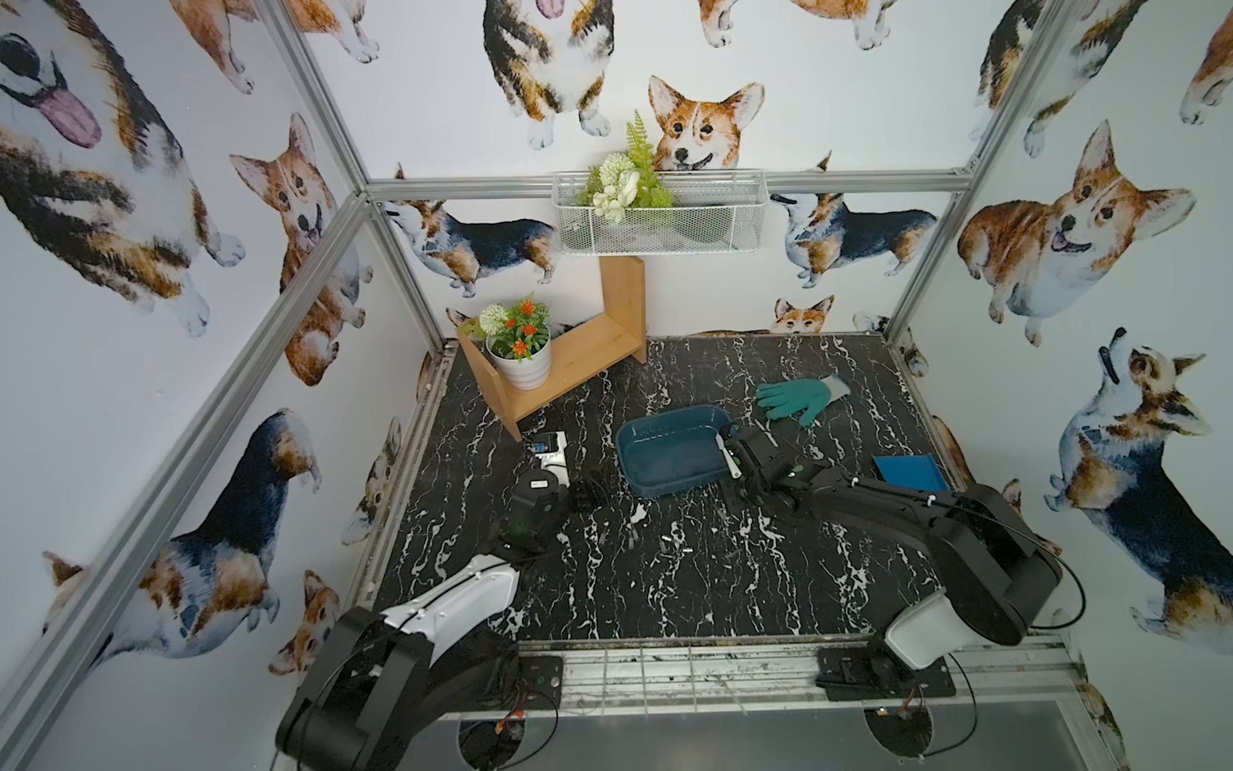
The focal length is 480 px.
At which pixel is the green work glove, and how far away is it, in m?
(810, 398), 1.101 m
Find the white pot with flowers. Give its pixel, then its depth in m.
(517, 336), 0.943 m
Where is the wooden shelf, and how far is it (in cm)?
(587, 347), 116.2 cm
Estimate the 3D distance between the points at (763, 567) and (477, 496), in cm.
57.3
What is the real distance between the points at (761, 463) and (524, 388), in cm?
55.8
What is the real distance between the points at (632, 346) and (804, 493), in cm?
60.5
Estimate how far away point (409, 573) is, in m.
0.870
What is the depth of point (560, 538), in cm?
90.9
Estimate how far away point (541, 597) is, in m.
0.839
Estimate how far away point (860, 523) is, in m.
0.586
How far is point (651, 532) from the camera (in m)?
0.915
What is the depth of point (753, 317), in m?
1.249
